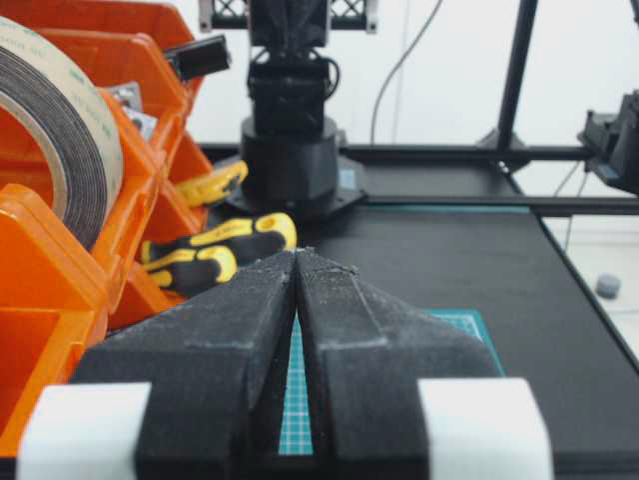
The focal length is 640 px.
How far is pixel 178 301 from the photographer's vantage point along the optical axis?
36.6 cm

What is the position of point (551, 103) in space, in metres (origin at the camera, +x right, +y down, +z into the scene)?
(0.702, -0.381, 1.823)

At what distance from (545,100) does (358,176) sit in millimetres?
1212

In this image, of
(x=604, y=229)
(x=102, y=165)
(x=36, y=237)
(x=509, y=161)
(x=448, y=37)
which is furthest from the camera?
(x=604, y=229)

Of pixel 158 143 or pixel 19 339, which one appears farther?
pixel 158 143

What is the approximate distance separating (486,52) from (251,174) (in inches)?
47.55

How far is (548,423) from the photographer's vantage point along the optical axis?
19.32 inches

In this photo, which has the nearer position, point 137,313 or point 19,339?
point 19,339

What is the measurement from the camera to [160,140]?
334 mm

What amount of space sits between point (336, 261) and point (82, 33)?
382 mm

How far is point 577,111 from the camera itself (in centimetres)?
184.0

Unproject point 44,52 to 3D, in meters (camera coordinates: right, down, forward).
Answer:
(-0.093, -0.065, 0.223)

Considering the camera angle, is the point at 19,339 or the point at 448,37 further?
the point at 448,37

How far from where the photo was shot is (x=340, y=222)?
75.0cm

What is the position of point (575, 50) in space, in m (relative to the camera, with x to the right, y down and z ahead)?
(0.740, -0.512, 1.747)

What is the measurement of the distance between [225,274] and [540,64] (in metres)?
1.642

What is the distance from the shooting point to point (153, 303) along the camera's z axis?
0.335m

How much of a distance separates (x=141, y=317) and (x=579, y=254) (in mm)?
2032

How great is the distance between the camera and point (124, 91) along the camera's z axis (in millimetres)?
336

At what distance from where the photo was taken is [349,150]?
91.6 cm

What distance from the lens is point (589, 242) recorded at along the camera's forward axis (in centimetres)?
218.1

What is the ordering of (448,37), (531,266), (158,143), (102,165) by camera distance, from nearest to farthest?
1. (102,165)
2. (158,143)
3. (531,266)
4. (448,37)

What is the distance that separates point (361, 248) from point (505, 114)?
1.128 ft
